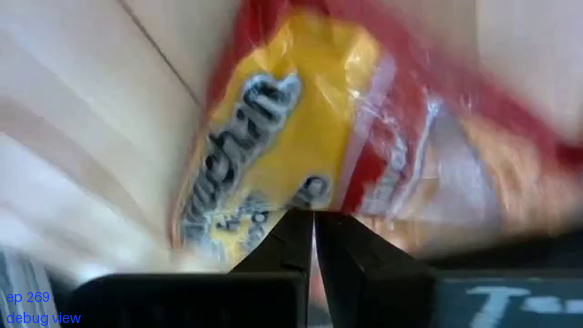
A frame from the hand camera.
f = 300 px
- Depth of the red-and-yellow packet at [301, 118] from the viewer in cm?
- The camera is 8.9 cm from the red-and-yellow packet at [301, 118].
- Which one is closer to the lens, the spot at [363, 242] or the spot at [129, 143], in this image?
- The closer one is the spot at [363, 242].
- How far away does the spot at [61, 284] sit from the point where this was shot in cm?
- The camera is 21.2 cm from the spot at [61, 284].
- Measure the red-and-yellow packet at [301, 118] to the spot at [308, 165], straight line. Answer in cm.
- Straight line: 1.7 cm.
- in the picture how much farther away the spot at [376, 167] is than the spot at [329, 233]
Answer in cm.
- Estimated 2.0 cm.
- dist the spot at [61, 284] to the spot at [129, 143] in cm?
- Around 15.6 cm, point to point.
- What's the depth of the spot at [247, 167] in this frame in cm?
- Close to 10.5 cm.
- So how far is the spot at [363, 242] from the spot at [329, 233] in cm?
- 1.2 cm or so.
